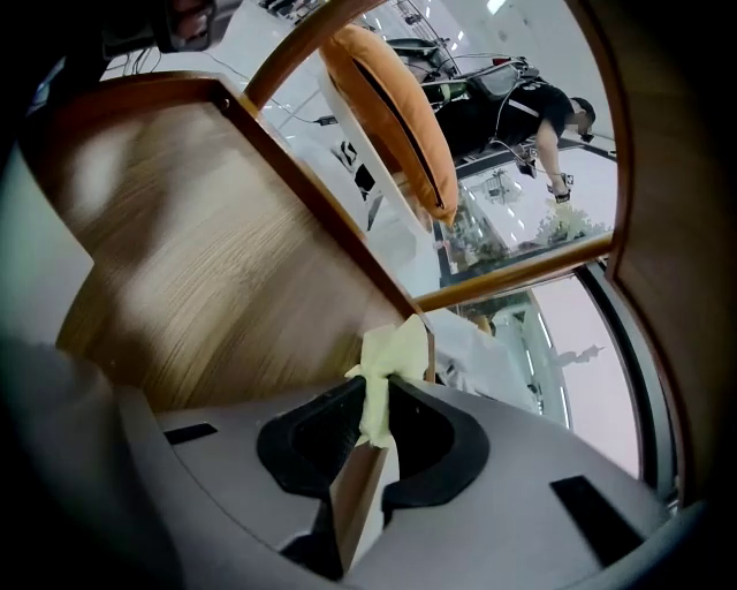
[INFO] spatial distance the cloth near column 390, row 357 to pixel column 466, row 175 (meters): 2.15
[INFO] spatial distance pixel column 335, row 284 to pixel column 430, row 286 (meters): 0.54
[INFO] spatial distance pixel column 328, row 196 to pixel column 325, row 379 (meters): 0.11
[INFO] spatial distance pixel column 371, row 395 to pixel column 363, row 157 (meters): 0.32
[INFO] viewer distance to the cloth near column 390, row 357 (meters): 0.11
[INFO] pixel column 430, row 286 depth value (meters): 0.61
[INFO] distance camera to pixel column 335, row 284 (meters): 0.11
